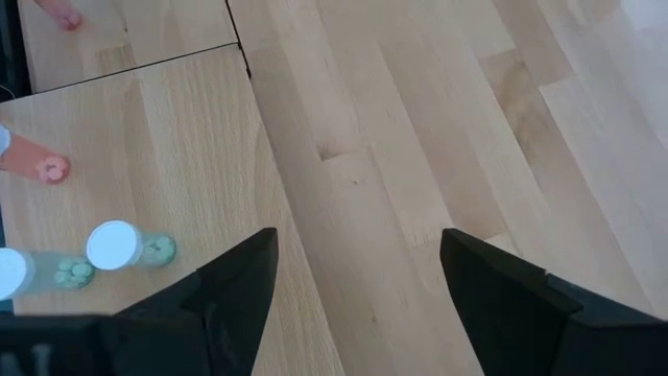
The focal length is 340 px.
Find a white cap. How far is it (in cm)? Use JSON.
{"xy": [115, 239], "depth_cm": 18.3}
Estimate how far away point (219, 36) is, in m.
0.338
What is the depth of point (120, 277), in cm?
23.5
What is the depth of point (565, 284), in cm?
6.9
